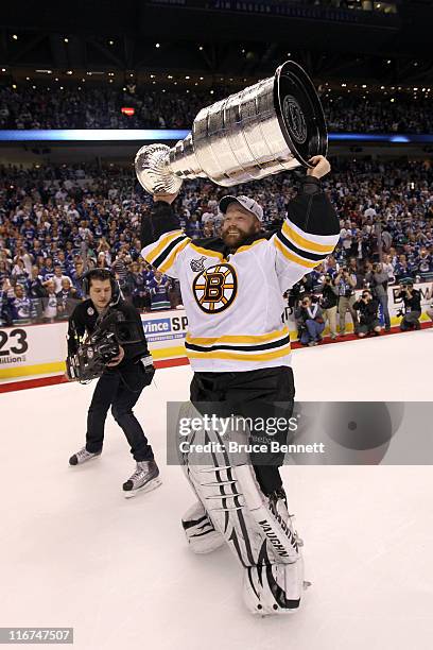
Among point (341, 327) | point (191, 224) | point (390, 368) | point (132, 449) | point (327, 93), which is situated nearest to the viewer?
point (132, 449)

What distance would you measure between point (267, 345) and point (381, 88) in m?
24.3

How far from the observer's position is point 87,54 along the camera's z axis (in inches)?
697

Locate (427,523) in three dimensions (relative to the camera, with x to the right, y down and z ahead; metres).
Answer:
(1.15, 1.08, 2.63)

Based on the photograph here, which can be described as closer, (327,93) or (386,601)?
(386,601)

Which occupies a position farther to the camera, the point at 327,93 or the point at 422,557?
the point at 327,93

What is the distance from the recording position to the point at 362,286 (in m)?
9.57

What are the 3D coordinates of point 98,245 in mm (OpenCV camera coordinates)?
(-2580, -1724, 10508)

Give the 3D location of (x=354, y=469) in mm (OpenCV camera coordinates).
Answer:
(969, 1013, 3371)

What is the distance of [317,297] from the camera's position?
8.66 m

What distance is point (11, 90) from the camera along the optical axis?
16562 millimetres

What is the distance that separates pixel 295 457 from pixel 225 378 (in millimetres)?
1866

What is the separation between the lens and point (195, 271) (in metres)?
2.08

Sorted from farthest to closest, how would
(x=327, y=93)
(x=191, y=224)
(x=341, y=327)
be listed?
(x=327, y=93), (x=191, y=224), (x=341, y=327)

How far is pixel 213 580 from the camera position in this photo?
2.26 m

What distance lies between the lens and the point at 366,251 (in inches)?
438

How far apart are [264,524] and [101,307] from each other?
198 cm

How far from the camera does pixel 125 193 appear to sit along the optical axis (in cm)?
1521

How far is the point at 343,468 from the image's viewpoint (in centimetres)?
341

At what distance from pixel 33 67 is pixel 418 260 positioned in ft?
48.0

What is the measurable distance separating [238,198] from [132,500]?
2061 millimetres

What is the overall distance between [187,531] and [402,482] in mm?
1516

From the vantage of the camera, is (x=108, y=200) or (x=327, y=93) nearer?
(x=108, y=200)
